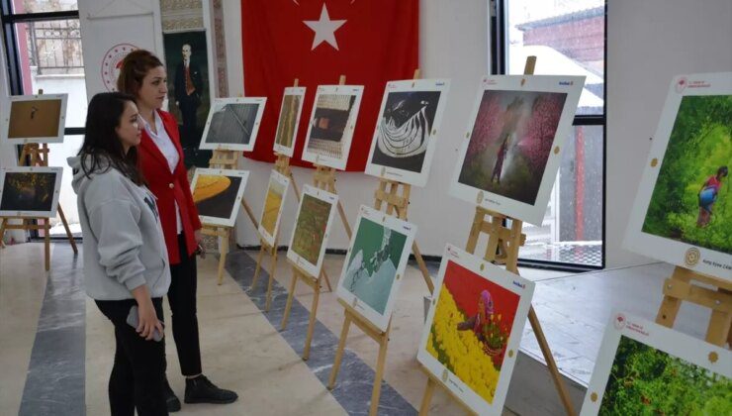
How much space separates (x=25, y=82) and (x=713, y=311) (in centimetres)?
690

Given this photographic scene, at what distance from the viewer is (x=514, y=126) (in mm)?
2430

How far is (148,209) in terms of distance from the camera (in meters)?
2.08

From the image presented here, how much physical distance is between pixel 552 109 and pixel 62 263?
496cm

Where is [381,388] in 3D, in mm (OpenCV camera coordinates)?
(72, 847, 3178)

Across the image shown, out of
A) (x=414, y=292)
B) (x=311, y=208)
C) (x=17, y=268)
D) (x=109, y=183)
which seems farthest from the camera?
(x=17, y=268)

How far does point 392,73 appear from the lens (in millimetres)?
5344

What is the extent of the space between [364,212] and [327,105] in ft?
3.89

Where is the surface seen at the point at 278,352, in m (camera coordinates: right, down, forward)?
(-0.48, 0.78, 3.69)

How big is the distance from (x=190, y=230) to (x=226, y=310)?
1.73m

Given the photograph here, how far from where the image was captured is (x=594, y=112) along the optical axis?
185 inches

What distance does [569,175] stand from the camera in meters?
4.98

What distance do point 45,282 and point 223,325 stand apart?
2.02 meters

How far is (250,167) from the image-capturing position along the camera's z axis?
606 cm

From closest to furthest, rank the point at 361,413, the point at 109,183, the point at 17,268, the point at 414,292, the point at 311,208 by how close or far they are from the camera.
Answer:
1. the point at 109,183
2. the point at 361,413
3. the point at 311,208
4. the point at 414,292
5. the point at 17,268

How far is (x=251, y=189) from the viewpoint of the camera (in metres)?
6.08

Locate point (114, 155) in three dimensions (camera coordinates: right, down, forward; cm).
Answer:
(-76, -16, 204)

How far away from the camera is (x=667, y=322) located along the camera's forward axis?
1.71 meters

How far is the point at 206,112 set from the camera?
594 centimetres

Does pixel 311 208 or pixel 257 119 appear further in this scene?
pixel 257 119

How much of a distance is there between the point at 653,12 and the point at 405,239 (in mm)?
2359

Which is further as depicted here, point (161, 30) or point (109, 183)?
point (161, 30)

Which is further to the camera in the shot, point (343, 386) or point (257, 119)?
point (257, 119)
